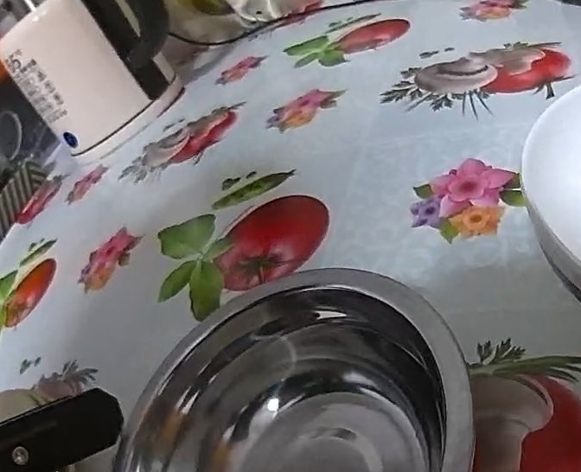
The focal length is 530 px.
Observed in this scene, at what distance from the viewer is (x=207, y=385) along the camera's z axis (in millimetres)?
190

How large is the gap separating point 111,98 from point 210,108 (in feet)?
0.380

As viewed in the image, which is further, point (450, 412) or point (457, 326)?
point (457, 326)

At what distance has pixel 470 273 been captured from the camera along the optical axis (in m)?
0.202

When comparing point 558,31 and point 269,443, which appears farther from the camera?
point 558,31

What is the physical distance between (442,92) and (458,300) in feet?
0.559

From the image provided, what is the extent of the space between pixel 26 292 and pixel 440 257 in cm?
34.6

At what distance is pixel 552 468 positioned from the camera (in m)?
0.133

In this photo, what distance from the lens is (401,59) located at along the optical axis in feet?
1.240

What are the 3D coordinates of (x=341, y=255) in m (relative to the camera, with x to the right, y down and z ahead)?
(0.023, 0.009, 0.245)

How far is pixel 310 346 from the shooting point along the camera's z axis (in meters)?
0.183

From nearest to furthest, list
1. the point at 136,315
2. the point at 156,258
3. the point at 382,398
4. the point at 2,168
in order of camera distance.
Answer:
the point at 382,398 < the point at 136,315 < the point at 156,258 < the point at 2,168

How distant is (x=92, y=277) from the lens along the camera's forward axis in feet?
1.170

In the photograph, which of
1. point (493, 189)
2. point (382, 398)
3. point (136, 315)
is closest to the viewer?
point (382, 398)

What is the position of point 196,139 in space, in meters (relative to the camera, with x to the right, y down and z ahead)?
(-0.078, -0.081, 0.430)

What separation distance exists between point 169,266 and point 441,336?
209 millimetres

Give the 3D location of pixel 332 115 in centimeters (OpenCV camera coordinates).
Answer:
(2.5, -8.1, 35.1)

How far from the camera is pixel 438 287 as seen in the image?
0.205 m

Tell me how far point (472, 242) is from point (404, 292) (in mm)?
75

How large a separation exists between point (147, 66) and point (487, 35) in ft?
1.074

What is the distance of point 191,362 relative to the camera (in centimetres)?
18.9

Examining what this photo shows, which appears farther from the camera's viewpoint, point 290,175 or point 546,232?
point 290,175

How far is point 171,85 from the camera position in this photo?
1.810 feet
